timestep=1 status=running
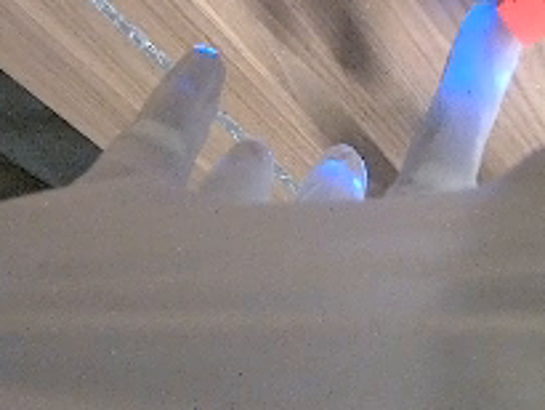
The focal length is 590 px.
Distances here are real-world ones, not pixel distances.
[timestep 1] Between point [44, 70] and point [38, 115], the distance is 9.3 cm.
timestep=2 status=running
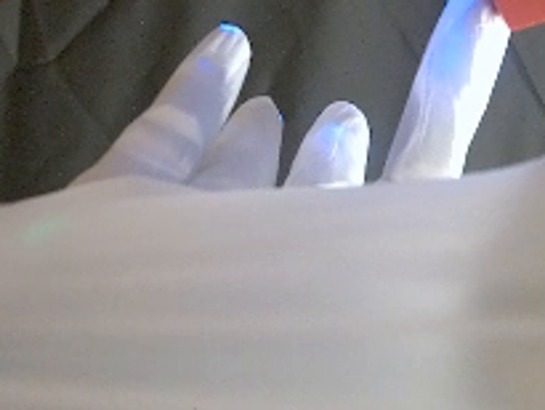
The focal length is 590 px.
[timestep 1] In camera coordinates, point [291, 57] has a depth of 24.8 cm.
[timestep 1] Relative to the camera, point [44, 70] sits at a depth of 45.7 cm.
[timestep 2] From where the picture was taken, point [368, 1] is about 55.2 cm away.
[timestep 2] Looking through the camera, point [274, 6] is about 54.8 cm away.
